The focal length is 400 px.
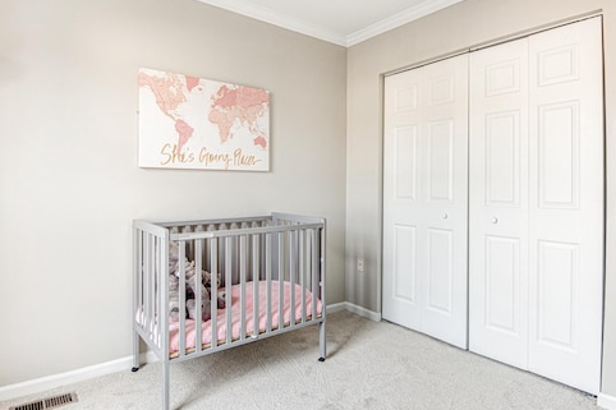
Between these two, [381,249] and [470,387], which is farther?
[381,249]

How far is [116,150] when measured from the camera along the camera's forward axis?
2302 millimetres

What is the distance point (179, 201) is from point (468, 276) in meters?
1.96

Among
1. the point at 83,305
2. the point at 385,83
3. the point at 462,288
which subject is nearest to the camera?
the point at 83,305

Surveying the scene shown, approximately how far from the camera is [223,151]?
8.82 feet

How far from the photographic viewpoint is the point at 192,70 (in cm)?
255

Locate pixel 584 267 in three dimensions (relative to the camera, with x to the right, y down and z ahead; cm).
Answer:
(146, 33, 208)

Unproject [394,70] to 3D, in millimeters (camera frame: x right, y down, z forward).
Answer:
(676, -1052, 3029)

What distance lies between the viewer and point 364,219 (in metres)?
3.31

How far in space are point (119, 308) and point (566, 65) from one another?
2875 mm

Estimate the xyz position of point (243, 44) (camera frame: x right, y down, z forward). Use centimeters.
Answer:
(-46, -115, 277)

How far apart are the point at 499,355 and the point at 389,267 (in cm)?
98

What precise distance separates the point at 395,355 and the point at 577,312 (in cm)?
107

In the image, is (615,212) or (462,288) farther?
(462,288)

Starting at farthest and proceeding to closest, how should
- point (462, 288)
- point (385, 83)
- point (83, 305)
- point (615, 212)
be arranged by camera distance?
point (385, 83)
point (462, 288)
point (83, 305)
point (615, 212)

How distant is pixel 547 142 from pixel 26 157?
281cm

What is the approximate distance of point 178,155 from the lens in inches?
98.1

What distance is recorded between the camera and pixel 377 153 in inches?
125

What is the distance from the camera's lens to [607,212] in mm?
1943

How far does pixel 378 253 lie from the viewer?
3.22 meters

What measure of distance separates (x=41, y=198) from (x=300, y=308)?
156cm

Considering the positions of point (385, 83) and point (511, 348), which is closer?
point (511, 348)

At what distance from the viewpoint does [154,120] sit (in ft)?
7.81
